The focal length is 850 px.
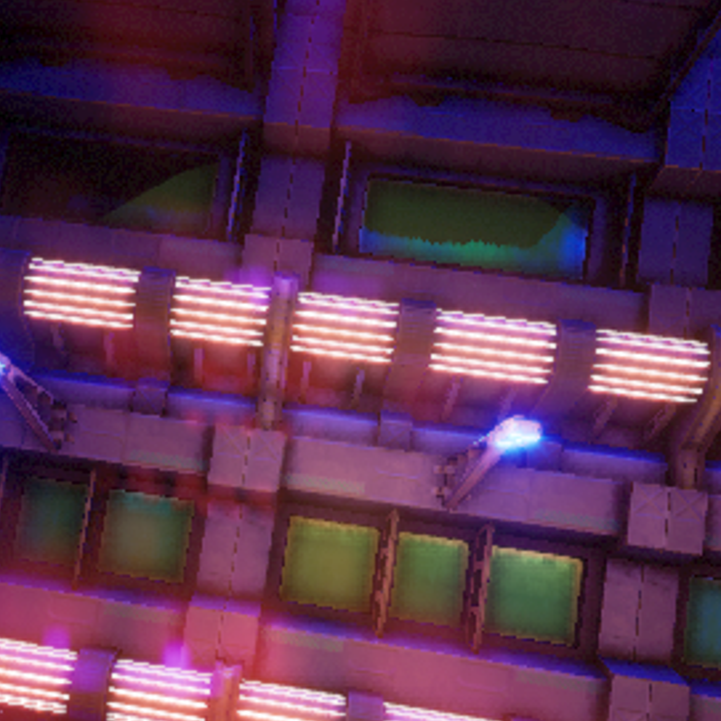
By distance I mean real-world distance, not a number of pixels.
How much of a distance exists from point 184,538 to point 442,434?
11.8 ft

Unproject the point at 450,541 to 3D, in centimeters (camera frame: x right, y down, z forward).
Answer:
(111, 238, 1112)

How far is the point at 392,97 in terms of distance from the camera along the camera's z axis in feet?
38.2

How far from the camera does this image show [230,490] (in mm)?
10331

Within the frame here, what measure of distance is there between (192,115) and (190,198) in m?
1.08

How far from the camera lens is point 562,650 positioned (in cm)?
1076

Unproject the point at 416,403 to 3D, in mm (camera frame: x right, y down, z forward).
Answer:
(653, 603, 11230)

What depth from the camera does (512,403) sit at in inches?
425

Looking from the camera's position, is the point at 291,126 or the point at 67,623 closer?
the point at 67,623

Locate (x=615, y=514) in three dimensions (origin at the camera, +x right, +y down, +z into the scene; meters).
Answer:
(2.97, 1.91, 10.67)

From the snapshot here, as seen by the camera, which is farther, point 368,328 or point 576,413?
point 576,413

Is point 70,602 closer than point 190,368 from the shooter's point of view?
Yes

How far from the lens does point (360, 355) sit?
10.5m

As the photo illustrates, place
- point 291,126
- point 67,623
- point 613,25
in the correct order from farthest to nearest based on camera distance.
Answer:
point 291,126 > point 613,25 > point 67,623

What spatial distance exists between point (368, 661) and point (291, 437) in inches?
112

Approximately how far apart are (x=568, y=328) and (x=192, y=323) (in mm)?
4396

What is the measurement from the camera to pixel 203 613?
981 cm

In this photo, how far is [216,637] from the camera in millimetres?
9760

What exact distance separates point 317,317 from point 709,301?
15.5ft

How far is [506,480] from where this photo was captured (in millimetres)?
10650

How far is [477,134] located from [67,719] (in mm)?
9055

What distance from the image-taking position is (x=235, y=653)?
31.9 ft

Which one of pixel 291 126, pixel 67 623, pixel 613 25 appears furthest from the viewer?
pixel 291 126
